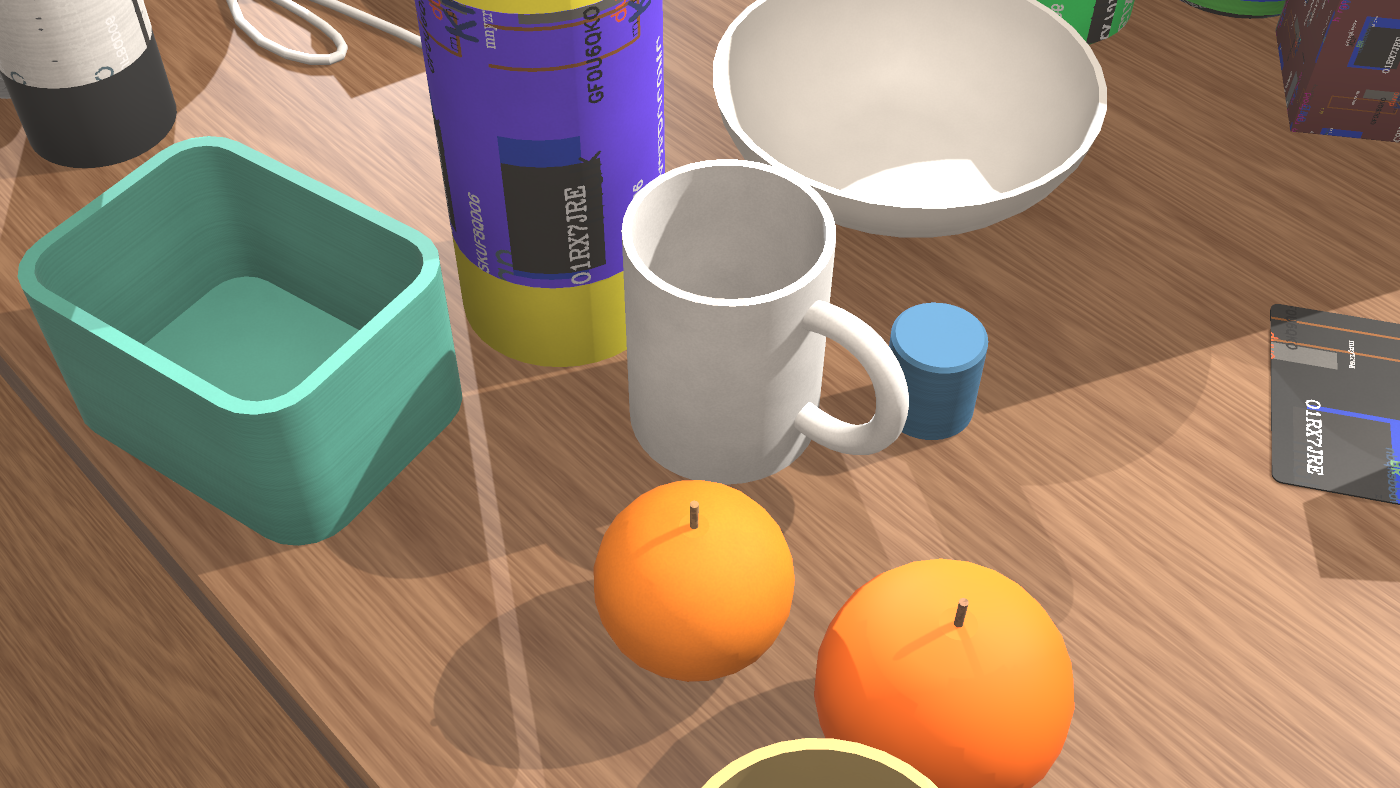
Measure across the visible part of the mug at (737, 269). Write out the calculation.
Real size ~ 10.5 cm
Edges: (713, 160), (783, 468)
Size in the image = sqrt((783 - 713)**2 + (468 - 160)**2) = 316 px
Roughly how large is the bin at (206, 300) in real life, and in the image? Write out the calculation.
Real size ~ 13.7 cm
Edges: (71, 217), (431, 440)
Size in the image = sqrt((431 - 71)**2 + (440 - 217)**2) = 423 px
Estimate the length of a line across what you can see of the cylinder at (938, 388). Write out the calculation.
Real size ~ 4.6 cm
Edges: (938, 303), (938, 439)
Size in the image = 439 - 303 = 136 px
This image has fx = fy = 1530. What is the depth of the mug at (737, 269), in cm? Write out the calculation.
Distance = focal length * real size / size in the image = 1530 * 10.5 / 316 = 50.8 cm
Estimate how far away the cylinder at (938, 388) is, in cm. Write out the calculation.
Distance = focal length * real size / size in the image = 1530 * 4.6 / 136 = 51.7 cm
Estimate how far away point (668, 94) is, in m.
0.650
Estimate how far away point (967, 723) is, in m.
0.391
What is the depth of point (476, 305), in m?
0.542
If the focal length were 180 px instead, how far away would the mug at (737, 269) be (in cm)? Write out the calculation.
Distance = focal length * real size / size in the image = 180 * 10.5 / 316 = 6.0 cm
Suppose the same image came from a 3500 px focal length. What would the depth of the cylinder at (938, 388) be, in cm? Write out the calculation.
Distance = focal length * real size / size in the image = 3500 * 4.6 / 136 = 118.4 cm
